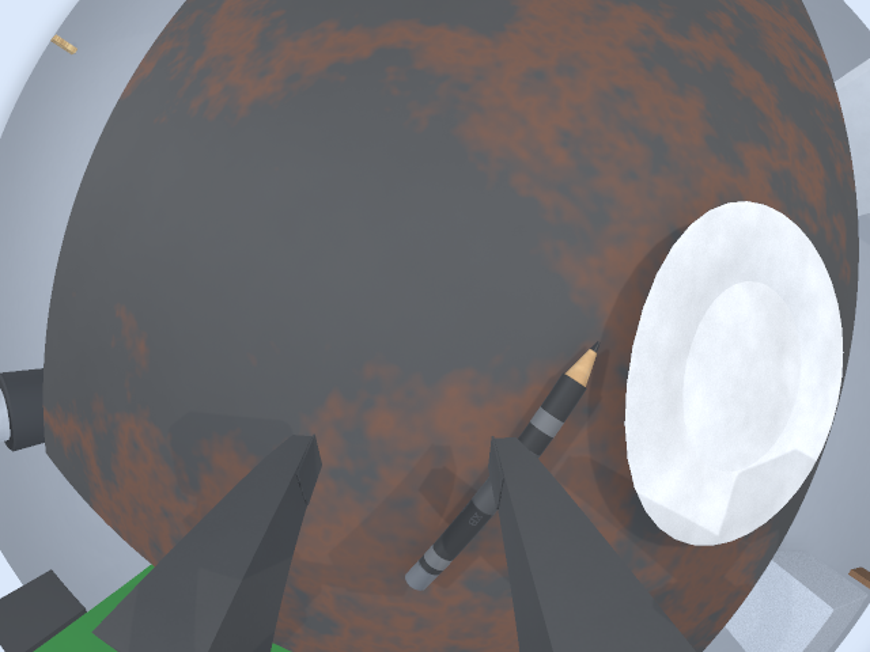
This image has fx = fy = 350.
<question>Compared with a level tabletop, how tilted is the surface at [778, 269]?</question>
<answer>22 degrees</answer>
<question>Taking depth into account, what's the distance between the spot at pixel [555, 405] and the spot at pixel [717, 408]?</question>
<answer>0.096 meters</answer>
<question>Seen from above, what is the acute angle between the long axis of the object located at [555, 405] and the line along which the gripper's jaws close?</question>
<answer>57 degrees</answer>
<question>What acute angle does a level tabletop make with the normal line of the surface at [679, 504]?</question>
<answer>72 degrees</answer>
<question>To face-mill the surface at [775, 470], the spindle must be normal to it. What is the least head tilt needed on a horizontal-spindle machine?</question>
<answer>69 degrees</answer>
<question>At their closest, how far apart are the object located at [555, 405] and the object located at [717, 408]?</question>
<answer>0.015 meters</answer>
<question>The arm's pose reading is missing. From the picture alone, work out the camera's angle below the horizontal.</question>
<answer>86 degrees</answer>
